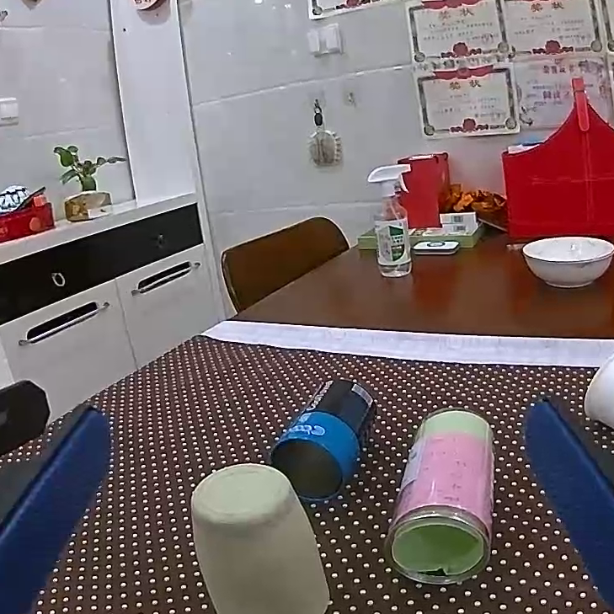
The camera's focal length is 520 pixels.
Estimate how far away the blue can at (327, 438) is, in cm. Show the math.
Real size: about 6.2 cm
Edge pixels: (300, 414), (356, 463)
Size in pixels = sqrt((356 - 300)^2 + (463 - 414)^2) = 74 px
Depth = focal length * real size / size in pixels = 520 * 6.2 / 74 = 43.6 cm
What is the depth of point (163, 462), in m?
0.49
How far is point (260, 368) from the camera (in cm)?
68.6
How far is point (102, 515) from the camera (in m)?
0.41
